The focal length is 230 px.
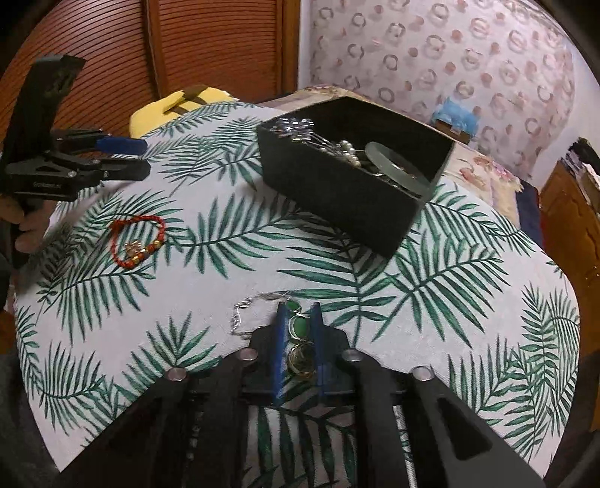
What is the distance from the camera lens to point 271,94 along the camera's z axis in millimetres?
1088

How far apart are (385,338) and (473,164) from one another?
1.138 meters

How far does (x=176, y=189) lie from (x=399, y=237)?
0.199 m

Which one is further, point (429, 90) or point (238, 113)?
point (429, 90)

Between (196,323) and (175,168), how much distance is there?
18.2cm

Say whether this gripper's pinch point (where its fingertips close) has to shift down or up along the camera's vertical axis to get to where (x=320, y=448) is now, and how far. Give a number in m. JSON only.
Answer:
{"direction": "down", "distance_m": 0.063}

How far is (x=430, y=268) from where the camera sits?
0.488 feet

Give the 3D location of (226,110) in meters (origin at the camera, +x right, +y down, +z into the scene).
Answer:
(-0.121, -0.236, 0.318)

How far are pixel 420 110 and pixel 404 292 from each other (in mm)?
2026

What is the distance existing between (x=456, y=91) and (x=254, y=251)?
2.042m

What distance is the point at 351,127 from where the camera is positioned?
22.1cm

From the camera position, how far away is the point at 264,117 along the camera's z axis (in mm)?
288

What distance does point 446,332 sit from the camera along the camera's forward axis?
0.121 metres

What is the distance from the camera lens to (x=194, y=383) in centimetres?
6.6

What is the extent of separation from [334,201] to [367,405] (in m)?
0.124

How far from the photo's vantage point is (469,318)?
125mm

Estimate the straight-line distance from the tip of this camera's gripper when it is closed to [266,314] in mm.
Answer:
20

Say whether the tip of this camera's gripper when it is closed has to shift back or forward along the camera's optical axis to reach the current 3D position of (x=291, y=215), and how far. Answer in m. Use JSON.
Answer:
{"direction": "forward", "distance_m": 0.046}

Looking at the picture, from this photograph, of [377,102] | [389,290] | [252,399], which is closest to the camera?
[252,399]

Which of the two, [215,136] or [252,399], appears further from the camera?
[215,136]

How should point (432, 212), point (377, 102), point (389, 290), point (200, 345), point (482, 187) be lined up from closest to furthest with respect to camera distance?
point (200, 345)
point (389, 290)
point (432, 212)
point (482, 187)
point (377, 102)

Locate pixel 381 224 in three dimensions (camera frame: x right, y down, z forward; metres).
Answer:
(0.050, -0.018, 0.134)

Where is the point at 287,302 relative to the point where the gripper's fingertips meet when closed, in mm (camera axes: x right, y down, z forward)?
(-8, -7, 6)

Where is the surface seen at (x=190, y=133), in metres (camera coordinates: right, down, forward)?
(-0.156, -0.171, 0.273)

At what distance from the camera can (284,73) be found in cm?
104.9

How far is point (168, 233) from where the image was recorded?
16.5 cm
